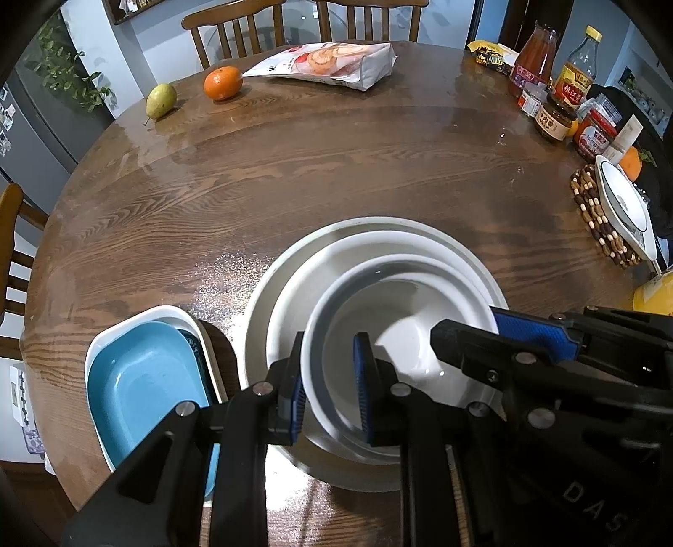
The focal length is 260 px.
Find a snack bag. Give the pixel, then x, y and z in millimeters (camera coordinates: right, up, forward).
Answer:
(329,63), at (-12, 276, 253)

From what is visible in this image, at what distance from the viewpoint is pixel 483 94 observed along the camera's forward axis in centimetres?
30.7

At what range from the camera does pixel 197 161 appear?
0.247 m

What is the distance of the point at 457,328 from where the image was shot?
9.1cm

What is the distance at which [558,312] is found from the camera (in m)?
0.171

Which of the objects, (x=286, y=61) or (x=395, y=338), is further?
(x=286, y=61)

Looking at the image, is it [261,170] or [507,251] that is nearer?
[507,251]

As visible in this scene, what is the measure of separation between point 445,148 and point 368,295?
0.726 ft

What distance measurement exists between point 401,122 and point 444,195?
0.117 meters

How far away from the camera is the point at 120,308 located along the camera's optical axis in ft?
0.597

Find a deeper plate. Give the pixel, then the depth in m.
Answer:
(303, 287), 0.124 m

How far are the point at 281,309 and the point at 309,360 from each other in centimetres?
3.9

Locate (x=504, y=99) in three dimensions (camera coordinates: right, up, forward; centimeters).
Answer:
(29.8, 31.3, 30.7)

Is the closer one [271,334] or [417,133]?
[271,334]

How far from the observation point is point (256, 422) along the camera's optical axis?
63 millimetres

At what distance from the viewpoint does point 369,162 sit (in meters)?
0.233

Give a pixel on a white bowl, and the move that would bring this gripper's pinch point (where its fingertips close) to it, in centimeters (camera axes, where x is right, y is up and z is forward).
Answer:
(404, 319), offset (3.6, 1.1, 0.4)

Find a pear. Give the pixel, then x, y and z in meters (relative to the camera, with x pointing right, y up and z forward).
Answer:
(160,100), at (-0.291, 0.286, 0.271)

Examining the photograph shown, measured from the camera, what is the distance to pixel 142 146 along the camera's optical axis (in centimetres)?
27.8

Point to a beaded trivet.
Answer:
(589, 210)

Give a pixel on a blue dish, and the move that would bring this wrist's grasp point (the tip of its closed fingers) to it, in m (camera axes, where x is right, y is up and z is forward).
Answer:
(139,378), offset (-0.156, -0.047, 0.016)

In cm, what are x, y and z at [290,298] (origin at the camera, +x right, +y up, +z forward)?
(-2.3, -1.1, 12.1)

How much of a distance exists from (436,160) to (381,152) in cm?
5.8
